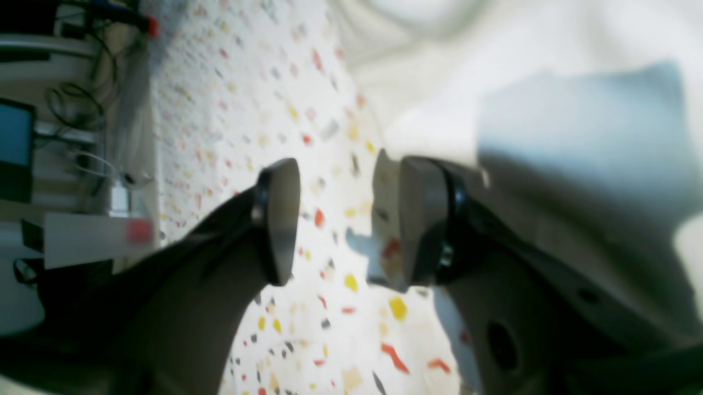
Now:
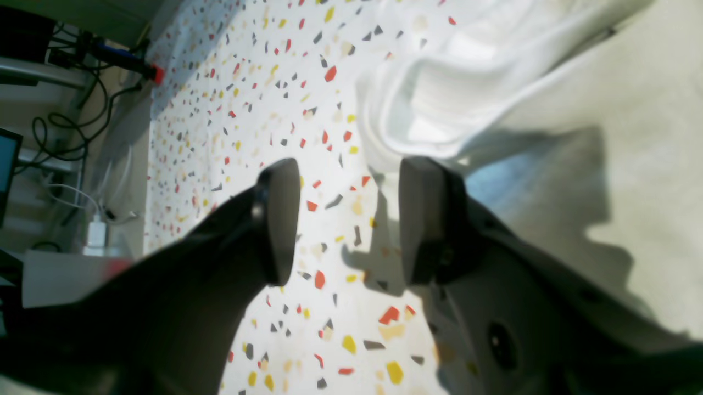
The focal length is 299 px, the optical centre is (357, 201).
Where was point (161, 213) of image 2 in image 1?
[171, 172]
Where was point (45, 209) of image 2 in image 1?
[76, 183]
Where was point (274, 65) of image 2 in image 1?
out of view
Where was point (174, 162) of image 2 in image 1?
[179, 119]
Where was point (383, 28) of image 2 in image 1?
out of view
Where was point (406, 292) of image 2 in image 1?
hidden
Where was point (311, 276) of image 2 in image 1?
[310, 217]
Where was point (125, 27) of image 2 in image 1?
out of view
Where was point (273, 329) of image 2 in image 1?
hidden
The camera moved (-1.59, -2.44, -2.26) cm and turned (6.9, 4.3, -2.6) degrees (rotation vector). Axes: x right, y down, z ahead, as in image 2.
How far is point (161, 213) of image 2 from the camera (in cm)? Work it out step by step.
In image 1: (171, 172)
Lens distortion: small
Without the rotation = (171, 172) rotated by (-6.9, -4.3, 2.6) degrees = (140, 198)
Disparity in x = 140 - 161 = -21 px
Pixels from centre = 140 - 357 = -217 px
Depth = (focal length × move right - pixels from centre × move ahead) / disparity = (299 × (-1.59) - (-217) × (-2.26)) / (-21) = (-475.41 - 490.42) / (-21) = -965.83 / (-21) = 46.0 cm
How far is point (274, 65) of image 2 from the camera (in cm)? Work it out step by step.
In image 1: out of view, so can't triangulate
Estimated depth ≈ 31.0 cm
